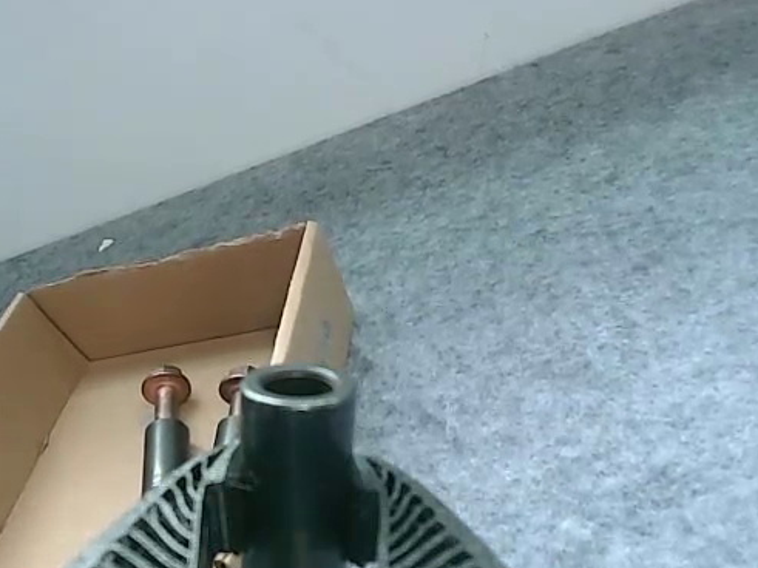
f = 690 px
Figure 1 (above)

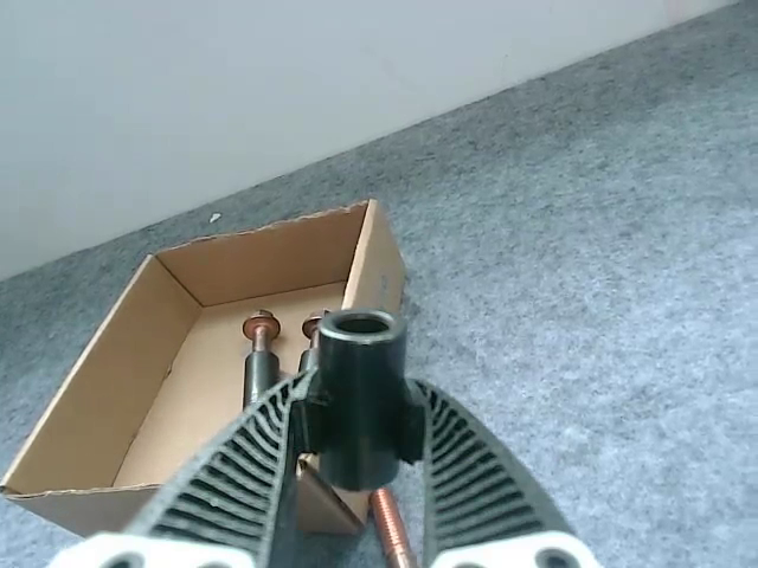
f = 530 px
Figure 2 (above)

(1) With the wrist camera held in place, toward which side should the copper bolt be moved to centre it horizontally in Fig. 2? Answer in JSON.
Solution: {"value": "right"}
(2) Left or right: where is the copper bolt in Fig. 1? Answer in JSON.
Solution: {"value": "left"}
